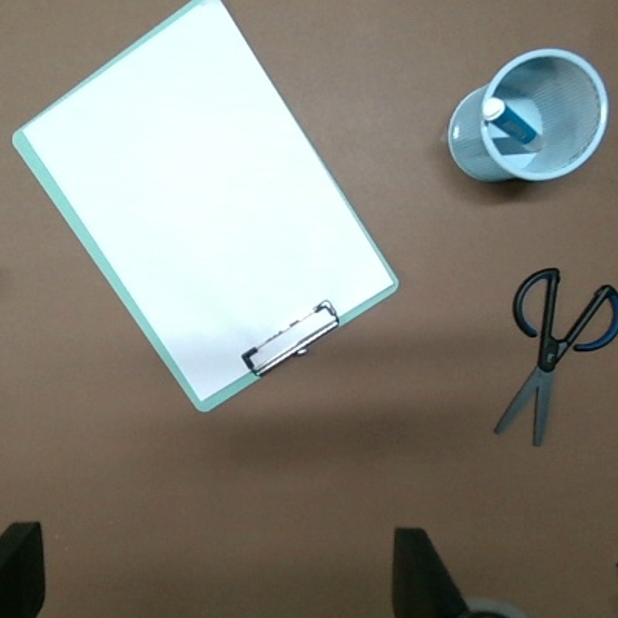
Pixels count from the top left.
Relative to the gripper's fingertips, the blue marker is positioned 17.3 centimeters to the right, 17.5 centimeters up and 26.0 centimeters forward.
